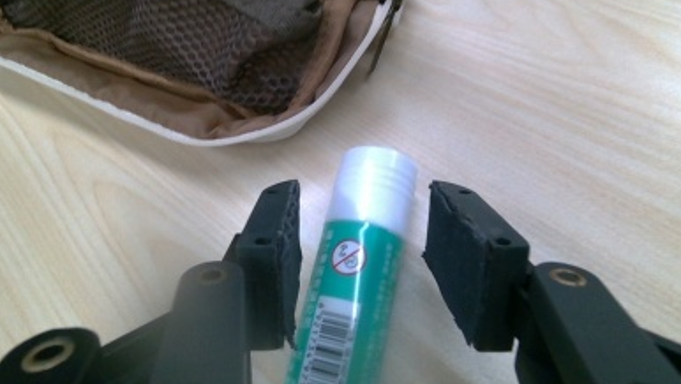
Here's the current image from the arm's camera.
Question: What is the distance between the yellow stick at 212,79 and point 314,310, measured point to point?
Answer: Not visible.

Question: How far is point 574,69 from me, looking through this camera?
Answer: 15.5 centimeters.

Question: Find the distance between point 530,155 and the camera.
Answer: 14.1 centimeters.

